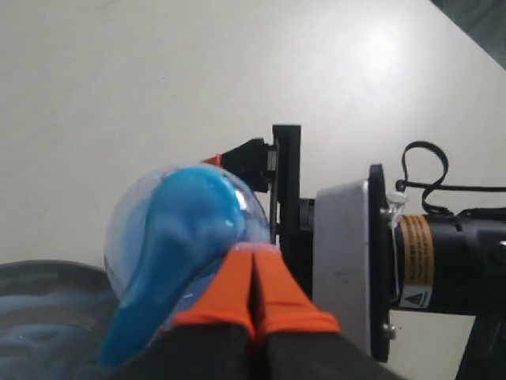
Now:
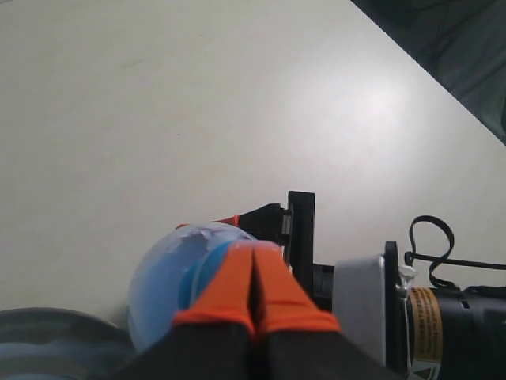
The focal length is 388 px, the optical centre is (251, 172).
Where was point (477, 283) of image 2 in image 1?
[471, 206]
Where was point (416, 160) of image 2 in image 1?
[407, 88]
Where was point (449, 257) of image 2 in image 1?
[443, 183]
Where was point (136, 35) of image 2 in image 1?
out of view
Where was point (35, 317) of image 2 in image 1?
[32, 271]
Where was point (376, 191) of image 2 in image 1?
[367, 123]
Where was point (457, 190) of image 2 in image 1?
[450, 115]
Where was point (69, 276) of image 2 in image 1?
[62, 230]
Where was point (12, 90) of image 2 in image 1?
out of view
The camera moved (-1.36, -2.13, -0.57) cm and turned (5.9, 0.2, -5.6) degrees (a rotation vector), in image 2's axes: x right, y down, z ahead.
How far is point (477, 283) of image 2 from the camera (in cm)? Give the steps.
Same point in image 1: (471, 206)
Lens distortion: small
Corrected for the turn = (471, 206) rotated by (-5.9, -0.2, 5.6) degrees = (467, 268)
Shift in y = 268 - 283 = -15 px
Pixels from centre = 268 - 172 = 96 px
Depth = (focal length · move down - pixels from centre · move ahead) / shift = (388 · (-2.13) - 96 · (-0.57)) / (-15) = (-826.44 - (-54.72)) / (-15) = -771.72 / (-15) = 51.4 cm
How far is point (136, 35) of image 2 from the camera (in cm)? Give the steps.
Same point in image 1: out of view, so can't triangulate
Depth ≈ 46.8 cm
